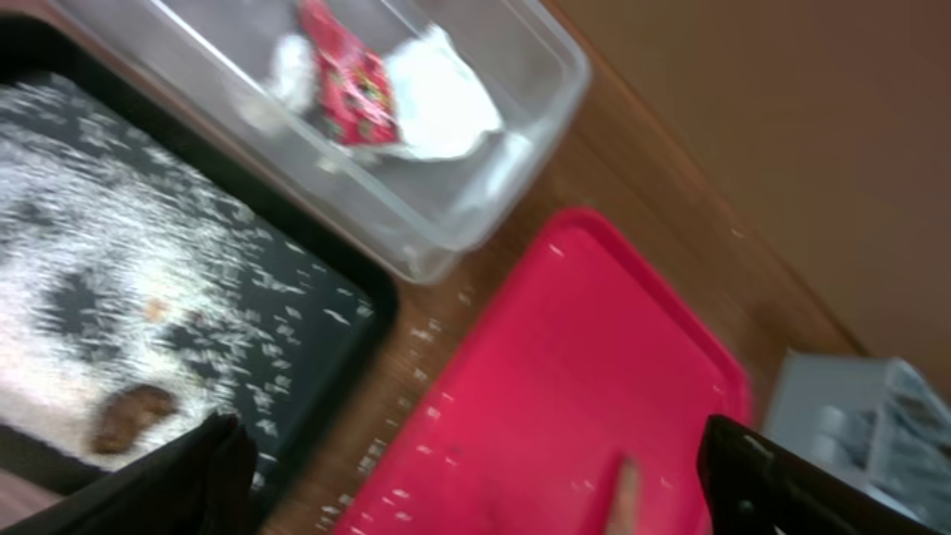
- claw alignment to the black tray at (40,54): Left: 9.8 inches, up: 2.4 inches
